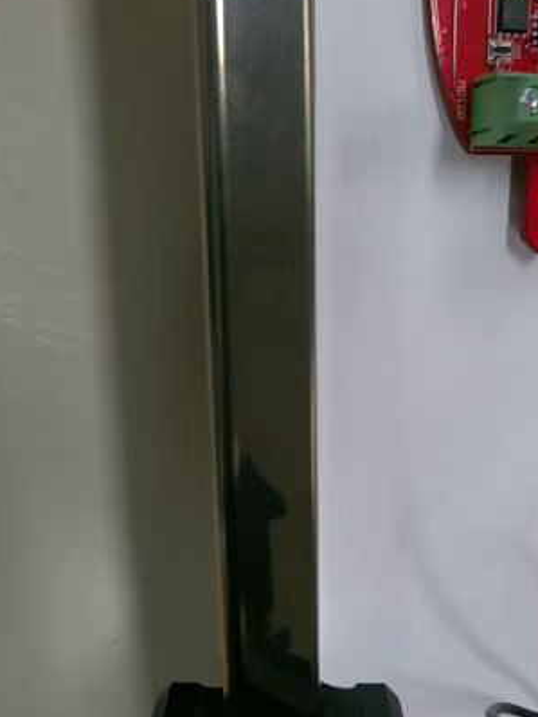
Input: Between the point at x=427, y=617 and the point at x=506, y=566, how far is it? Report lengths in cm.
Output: That's roughly 2.0 cm.
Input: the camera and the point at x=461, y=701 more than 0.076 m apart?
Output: Yes
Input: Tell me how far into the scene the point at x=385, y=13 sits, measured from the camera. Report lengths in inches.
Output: That's 4.6 in.
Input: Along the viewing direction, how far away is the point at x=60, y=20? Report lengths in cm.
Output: Close to 10.3 cm.
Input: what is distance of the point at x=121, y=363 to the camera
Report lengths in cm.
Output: It's about 11.6 cm away.
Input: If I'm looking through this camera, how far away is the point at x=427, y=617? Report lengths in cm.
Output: Close to 14.6 cm.
